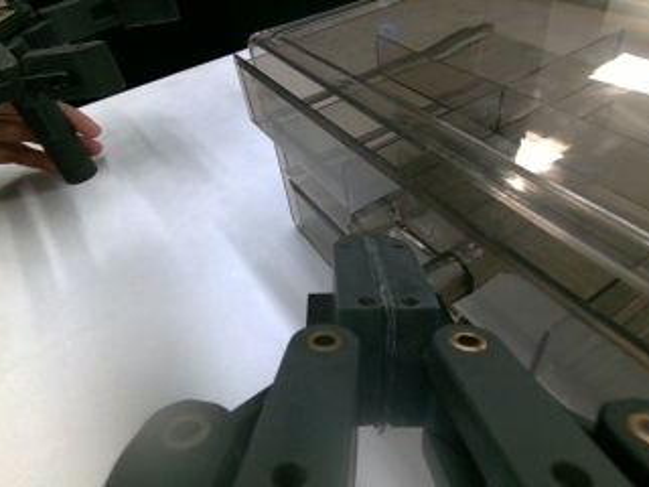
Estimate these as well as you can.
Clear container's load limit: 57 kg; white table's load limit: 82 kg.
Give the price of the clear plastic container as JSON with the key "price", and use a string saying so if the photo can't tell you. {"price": "can't tell from the photo"}
Quick one: the spot at (445, 272) nearer the lens than the spot at (161, 350)? Yes or no? Yes
Depth of the spot at (426, 404) from the viewer? Use inches. A rough figure will do. Say it as you would aloud. Three inches
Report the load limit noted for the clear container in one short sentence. The clear container's load limit is 57 kg.
What's the camera depth reading for the spot at (297, 88)? Use inches. A rough figure will do. Say it as you would aloud. Six inches
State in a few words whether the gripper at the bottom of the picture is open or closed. It looks closed.
I wonder if the spot at (112, 210) is further away from the camera than the spot at (493, 179). Yes or no? Yes
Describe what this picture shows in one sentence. A dark gripper is next to a clear plastic container with compartments on a white surface, with another dark device and part of a hand at the left.
